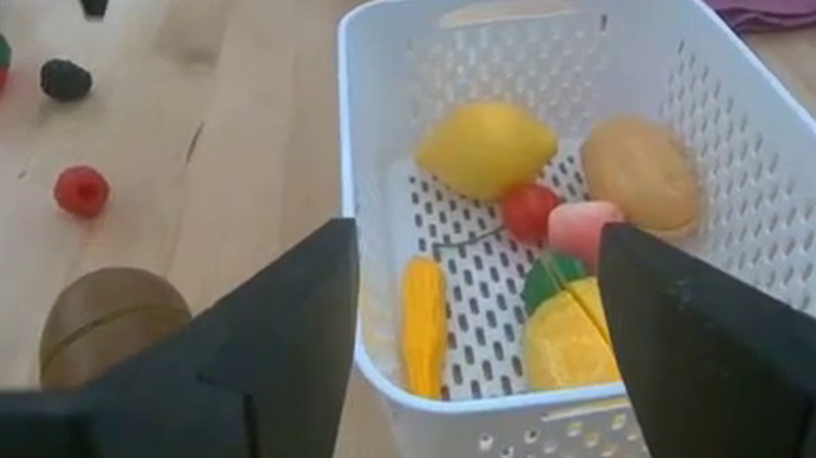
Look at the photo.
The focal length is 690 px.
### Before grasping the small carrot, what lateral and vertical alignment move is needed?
Left by 11 mm, then down by 99 mm

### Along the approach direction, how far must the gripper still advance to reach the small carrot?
About 123 mm

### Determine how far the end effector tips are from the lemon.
About 191 mm

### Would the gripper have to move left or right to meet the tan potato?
Right

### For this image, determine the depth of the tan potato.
About 282 mm

